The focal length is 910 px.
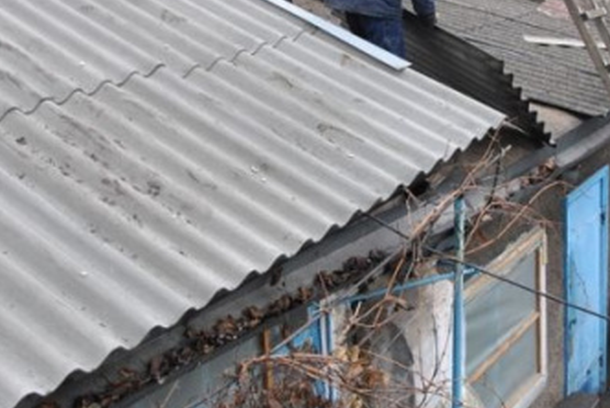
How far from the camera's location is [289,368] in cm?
326

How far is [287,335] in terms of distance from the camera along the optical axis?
3538 millimetres

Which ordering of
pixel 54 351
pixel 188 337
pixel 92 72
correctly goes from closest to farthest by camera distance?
pixel 54 351
pixel 188 337
pixel 92 72

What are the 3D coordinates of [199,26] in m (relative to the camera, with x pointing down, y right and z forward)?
(-0.79, -0.46, 4.06)

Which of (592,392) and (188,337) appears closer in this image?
(188,337)

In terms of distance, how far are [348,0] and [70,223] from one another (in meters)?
2.93

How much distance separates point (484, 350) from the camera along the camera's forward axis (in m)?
6.57

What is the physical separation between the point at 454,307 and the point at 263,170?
1.51m

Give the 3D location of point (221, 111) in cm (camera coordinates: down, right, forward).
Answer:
(-36, -32, 355)

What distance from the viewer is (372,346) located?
14.9 feet

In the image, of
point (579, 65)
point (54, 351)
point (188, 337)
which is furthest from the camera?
point (579, 65)

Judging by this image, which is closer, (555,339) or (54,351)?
(54,351)

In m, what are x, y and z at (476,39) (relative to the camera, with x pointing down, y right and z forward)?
(-1.40, 1.47, 7.60)

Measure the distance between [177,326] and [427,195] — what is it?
1550 millimetres

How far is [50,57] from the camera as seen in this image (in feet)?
11.6

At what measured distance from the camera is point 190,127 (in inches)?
134

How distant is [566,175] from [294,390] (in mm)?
4770

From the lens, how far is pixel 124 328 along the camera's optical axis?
2.55 metres

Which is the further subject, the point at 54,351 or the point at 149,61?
the point at 149,61

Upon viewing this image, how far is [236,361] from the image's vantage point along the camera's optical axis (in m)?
3.43

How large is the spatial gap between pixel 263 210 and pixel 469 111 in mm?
1291

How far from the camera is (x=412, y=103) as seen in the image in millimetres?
3878

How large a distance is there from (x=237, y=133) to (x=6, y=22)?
1.01 metres
